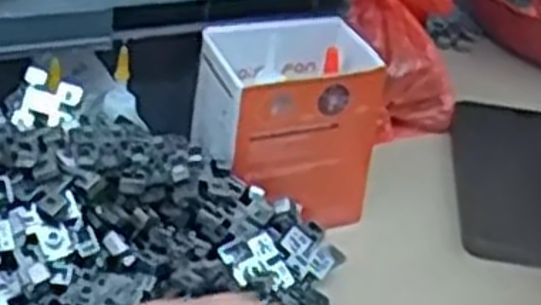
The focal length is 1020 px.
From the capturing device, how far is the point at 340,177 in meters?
0.56

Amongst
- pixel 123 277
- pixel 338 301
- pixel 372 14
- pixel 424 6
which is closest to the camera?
pixel 123 277

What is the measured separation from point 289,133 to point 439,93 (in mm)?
186

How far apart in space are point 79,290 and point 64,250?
0.02 metres

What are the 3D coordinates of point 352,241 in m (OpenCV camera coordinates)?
(0.045, 0.049, 0.559)

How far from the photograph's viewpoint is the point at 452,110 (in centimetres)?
67.9

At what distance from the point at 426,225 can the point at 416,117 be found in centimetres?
11.0

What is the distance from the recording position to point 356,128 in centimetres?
54.5

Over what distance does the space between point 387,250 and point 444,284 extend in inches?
1.44

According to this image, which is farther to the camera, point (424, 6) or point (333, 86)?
point (424, 6)

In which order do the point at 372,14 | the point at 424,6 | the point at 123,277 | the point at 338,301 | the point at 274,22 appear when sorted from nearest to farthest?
the point at 123,277, the point at 338,301, the point at 274,22, the point at 372,14, the point at 424,6

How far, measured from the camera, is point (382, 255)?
551mm

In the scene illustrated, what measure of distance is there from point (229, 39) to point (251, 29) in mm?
13

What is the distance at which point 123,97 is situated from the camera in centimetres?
54.6

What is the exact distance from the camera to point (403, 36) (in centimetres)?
67.3

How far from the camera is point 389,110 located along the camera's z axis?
661mm

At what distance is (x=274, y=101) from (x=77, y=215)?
115mm

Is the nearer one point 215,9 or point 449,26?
point 215,9

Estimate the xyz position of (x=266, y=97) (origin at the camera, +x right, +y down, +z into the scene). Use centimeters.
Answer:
(-0.2, -2.7, 50.0)

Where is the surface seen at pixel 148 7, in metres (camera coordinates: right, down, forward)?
(-0.063, -0.075, 0.529)

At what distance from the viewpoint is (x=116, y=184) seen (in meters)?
0.46

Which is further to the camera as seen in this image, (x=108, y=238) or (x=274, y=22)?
(x=274, y=22)

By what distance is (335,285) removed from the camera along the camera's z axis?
519 millimetres
